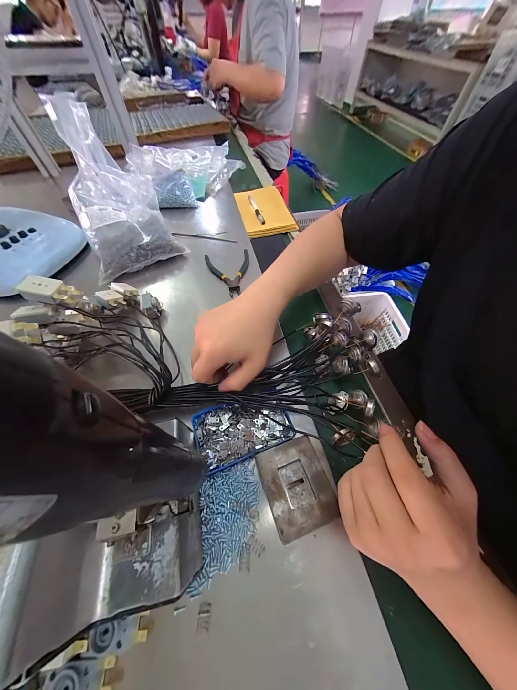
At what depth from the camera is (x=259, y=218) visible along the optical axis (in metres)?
0.559

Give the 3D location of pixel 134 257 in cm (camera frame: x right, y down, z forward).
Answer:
(-24.0, -16.9, 43.0)

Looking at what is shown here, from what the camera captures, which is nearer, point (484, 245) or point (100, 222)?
point (484, 245)

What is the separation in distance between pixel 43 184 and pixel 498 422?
124.8cm

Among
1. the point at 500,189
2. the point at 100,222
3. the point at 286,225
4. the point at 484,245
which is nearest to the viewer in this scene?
the point at 500,189

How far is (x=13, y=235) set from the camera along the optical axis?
423 mm

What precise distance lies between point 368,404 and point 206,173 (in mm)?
748

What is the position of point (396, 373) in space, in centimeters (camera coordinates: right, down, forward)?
(19.1, 3.9, 30.6)

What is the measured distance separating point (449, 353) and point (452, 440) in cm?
10.2

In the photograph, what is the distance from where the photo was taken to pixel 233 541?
0.727ft

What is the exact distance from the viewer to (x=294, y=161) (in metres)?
2.094

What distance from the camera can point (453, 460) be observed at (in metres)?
0.168

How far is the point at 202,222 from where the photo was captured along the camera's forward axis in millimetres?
589

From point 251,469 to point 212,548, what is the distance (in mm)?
79

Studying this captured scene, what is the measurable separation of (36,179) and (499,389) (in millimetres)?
1246

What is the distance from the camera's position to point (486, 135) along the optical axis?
0.186 meters

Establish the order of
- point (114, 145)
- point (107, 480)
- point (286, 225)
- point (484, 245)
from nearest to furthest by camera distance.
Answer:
point (107, 480)
point (484, 245)
point (286, 225)
point (114, 145)

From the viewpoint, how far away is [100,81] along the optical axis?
56.9 cm

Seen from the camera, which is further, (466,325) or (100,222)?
(100,222)

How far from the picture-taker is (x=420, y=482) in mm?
151

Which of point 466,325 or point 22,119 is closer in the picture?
point 466,325

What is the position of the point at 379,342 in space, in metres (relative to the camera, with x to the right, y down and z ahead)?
(0.601, -0.014, 1.105)

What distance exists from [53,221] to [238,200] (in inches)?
17.40
